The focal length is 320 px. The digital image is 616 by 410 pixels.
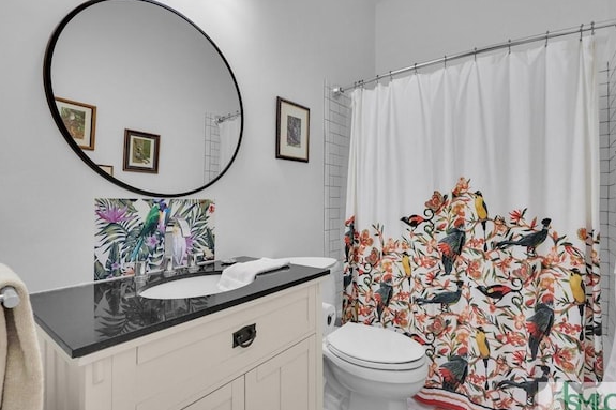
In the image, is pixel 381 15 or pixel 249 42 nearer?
pixel 249 42

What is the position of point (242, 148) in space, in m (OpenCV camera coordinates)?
(-0.32, -0.28, 1.57)

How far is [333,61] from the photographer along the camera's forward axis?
217 centimetres

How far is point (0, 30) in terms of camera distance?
0.89 meters

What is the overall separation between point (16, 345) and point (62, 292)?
0.53 m

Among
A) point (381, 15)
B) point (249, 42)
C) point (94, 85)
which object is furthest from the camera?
point (381, 15)

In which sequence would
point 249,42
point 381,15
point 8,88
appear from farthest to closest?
point 381,15 → point 249,42 → point 8,88

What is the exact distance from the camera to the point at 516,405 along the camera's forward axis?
1.60m

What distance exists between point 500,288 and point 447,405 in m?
0.71

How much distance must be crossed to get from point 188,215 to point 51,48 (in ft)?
2.27

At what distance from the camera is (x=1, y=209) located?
0.89 m

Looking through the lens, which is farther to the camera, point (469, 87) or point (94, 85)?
point (469, 87)

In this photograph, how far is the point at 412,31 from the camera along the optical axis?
246 cm

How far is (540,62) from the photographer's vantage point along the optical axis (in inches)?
61.7

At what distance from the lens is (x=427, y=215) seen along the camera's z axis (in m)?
1.84

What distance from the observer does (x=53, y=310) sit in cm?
81

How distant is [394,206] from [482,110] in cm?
68

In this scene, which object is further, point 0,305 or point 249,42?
point 249,42

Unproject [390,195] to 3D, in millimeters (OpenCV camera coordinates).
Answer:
(497, -60, 1952)

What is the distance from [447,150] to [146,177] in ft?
4.91

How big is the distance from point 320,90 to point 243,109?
0.69 m

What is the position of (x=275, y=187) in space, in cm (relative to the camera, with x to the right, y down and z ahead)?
(-17, -9, 174)

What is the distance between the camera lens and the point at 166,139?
1.26 meters
